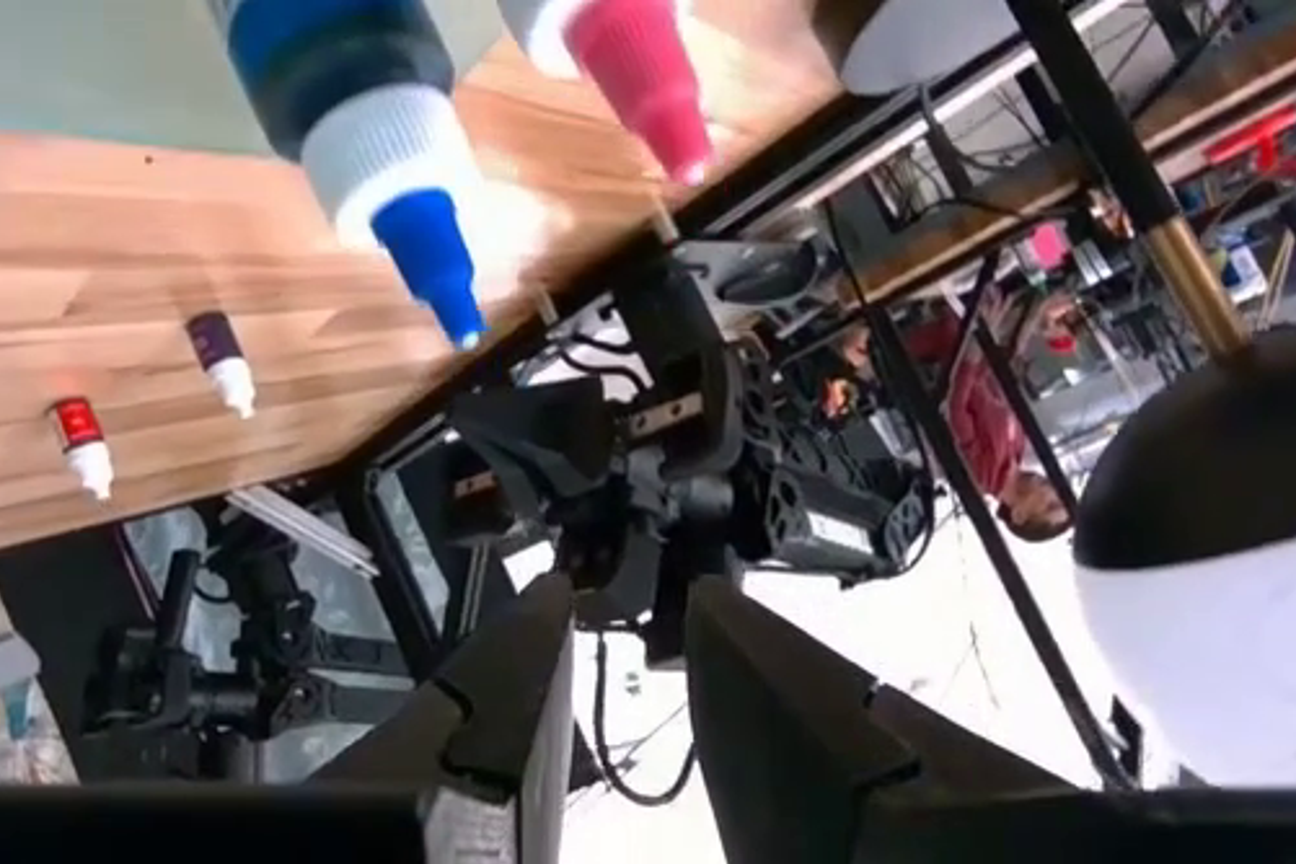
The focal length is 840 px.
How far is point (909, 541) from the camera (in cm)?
70.1
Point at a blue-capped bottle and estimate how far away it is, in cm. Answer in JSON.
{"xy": [342, 65], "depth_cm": 13.0}
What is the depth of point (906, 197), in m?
1.443
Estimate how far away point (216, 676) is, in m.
0.844
